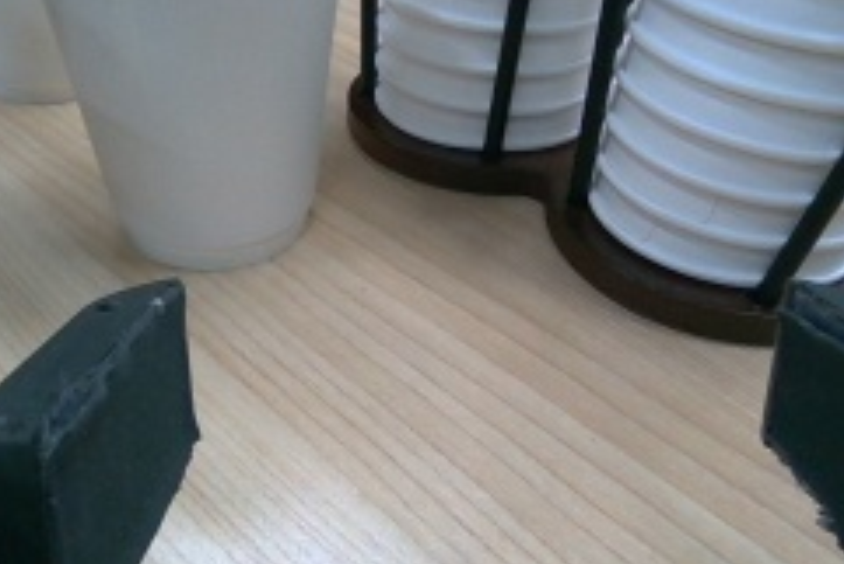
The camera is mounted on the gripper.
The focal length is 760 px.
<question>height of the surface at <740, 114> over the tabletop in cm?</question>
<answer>6.4</answer>
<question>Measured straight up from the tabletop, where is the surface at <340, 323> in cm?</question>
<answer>0.0</answer>
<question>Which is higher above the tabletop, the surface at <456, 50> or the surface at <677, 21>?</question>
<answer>surface at <677, 21></answer>
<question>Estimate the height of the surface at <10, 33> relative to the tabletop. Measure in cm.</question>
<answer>3.0</answer>
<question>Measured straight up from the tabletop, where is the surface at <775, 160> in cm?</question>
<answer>5.5</answer>
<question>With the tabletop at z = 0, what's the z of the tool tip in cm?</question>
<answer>7.2</answer>
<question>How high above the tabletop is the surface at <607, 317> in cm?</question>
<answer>0.0</answer>
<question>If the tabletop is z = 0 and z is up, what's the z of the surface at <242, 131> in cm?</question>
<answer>4.9</answer>
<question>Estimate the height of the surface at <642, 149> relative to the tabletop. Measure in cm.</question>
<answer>4.4</answer>
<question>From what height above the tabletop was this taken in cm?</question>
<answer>14.7</answer>
